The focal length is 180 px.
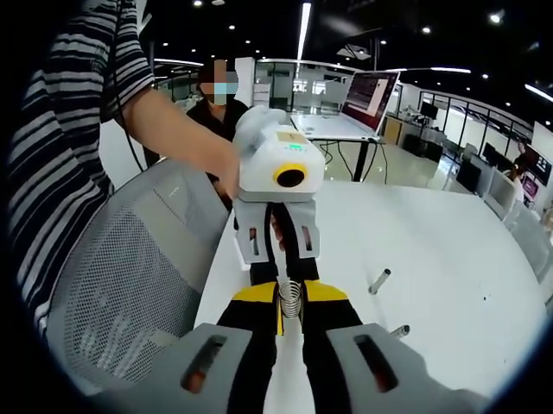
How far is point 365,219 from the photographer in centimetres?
41.0

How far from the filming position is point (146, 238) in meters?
0.199

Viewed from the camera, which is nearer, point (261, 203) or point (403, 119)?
point (261, 203)

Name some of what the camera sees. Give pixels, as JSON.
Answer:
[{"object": "mesh chair", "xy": [130, 277]}]

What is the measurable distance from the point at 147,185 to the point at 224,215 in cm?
19.6

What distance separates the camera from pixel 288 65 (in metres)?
4.042

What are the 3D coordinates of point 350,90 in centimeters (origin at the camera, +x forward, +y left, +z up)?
(68.3, -30.4, 51.7)

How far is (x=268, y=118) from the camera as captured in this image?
0.146m

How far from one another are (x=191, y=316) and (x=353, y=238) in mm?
340

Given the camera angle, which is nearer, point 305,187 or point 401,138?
point 305,187

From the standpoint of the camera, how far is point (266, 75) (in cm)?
423.6

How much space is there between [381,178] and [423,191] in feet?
7.023

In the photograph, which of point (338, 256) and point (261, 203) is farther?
point (338, 256)

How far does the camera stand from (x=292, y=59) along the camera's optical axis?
395.6 cm

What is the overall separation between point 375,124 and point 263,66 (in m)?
5.190

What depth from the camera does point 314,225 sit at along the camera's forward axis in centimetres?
18.3

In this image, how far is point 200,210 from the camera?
328 millimetres

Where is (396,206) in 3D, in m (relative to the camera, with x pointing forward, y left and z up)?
(0.461, -0.326, -0.009)
